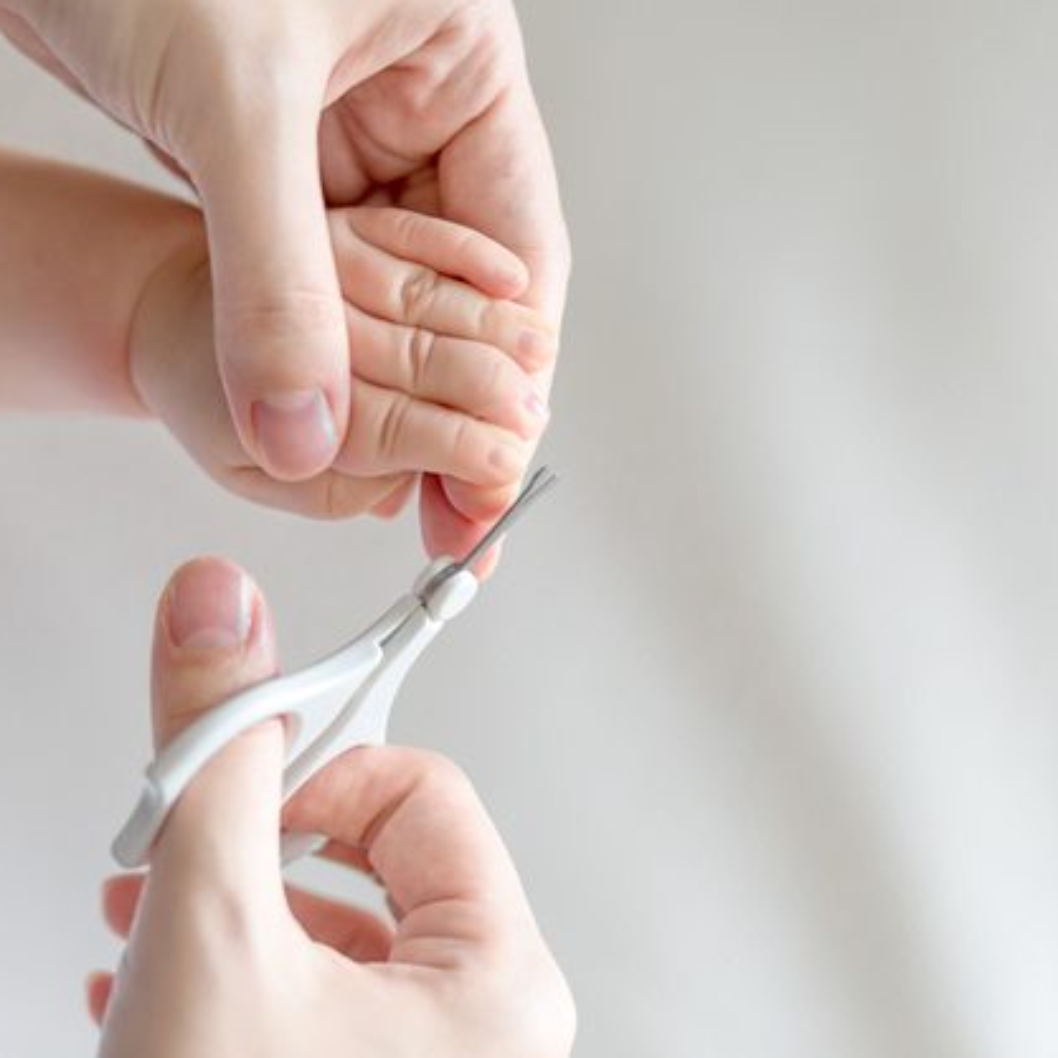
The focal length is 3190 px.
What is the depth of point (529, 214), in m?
0.539
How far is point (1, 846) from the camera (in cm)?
67.0
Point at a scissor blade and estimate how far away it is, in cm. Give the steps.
Pixel: (513, 513)
Edge pixels: (463, 567), (551, 470)
Span in the image = sqrt((551 - 463)**2 + (567 - 470)**2) = 131 px
Real span ~ 2.0 cm
Depth = focal length * real span / span in the image = 3190 * 2.0 / 131 = 48.7 cm
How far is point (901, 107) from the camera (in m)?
0.662
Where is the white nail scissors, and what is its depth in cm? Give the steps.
Pixel: (323, 696)
Edge pixels: (115, 858), (556, 478)
Span in the image = sqrt((556 - 115)**2 + (858 - 478)**2) = 582 px
Real span ~ 8.7 cm
Depth = focal length * real span / span in the image = 3190 * 8.7 / 582 = 47.7 cm
